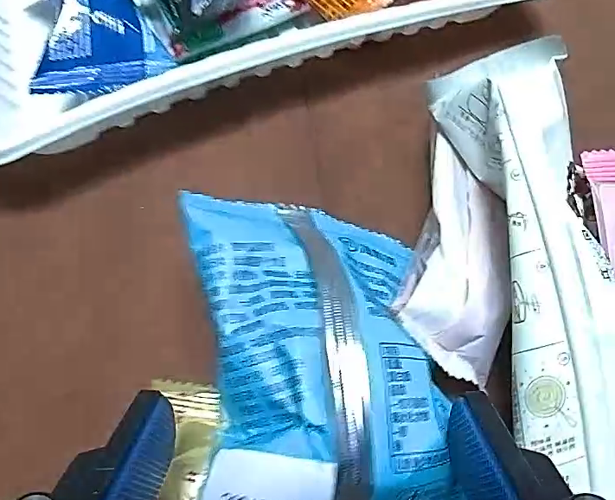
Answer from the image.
<question>Which one is farther, camera-wise: the spot at x=277, y=16 or the spot at x=416, y=491?</question>
<answer>The spot at x=277, y=16.</answer>
<question>Give an estimate of the distance between the spot at x=124, y=137 and the spot at x=310, y=287. Use cm. A rough figure will do.</question>
<answer>About 13 cm.</answer>
<question>Can you tell me whether the spot at x=124, y=137 or the spot at x=236, y=467 is closer to the camera?</question>
<answer>The spot at x=236, y=467.</answer>
<question>Tell me the distance between the camera and the spot at x=310, y=287. Use cm. A rough figure will do.</question>
<answer>About 12 cm.</answer>
<question>Guess how far the spot at x=317, y=199 is from the lens. Use cm. A rough figure will do.</question>
<answer>About 20 cm.</answer>
